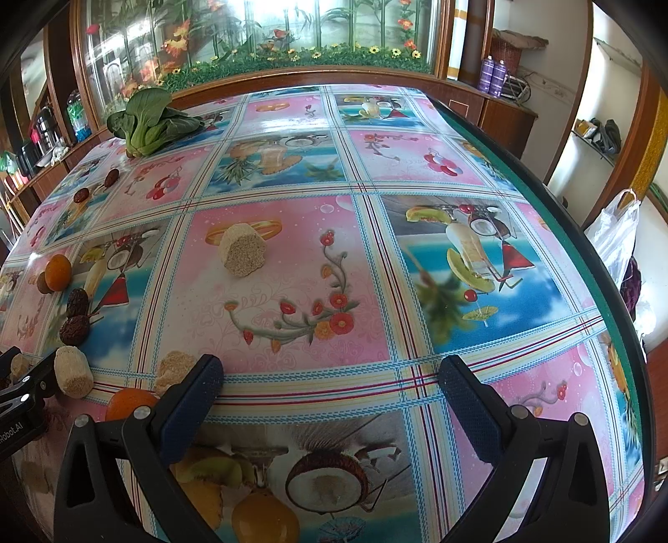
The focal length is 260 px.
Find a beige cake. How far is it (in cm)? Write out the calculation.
Location: (242, 246)
Endpoints: (223, 264), (260, 235)
Apparent size = √((260 - 223)² + (264 - 235)²) = 47 px
True size ≈ 2.9 cm
Distance = focal length × true size / apparent size = 260 × 2.9 / 47 = 16.0 cm
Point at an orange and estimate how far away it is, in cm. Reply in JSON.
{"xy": [126, 400], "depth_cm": 7.2}
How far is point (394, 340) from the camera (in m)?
0.119
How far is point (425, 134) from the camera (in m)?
0.280
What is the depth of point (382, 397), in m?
0.103
